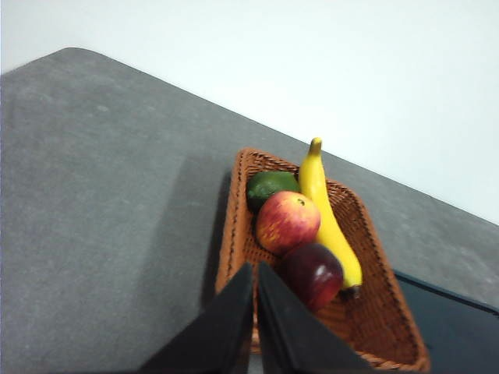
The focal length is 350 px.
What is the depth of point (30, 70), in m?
0.514
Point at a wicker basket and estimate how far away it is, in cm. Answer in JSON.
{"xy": [234, 225], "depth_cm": 33.6}
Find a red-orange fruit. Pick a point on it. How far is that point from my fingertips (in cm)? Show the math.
Where the fingertips would meet: pixel (258, 272), depth ≈ 12.3 cm
Red-orange fruit: pixel (287, 222), depth ≈ 37.4 cm
Forward = object depth − fingertip depth = 37.4 − 12.3 = 25.1 cm
Right of the fingertips ≈ 3.3 cm
Down from the fingertips ≈ 0.7 cm
Distance = √(forward² + right² + down²) = √(25.1² + 3.3² + 0.7²) = 25.3 cm
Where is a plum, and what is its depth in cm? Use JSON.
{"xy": [313, 274], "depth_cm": 32.6}
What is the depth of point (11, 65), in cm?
67.2
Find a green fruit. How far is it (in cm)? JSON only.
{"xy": [269, 187], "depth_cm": 43.2}
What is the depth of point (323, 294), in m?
0.330
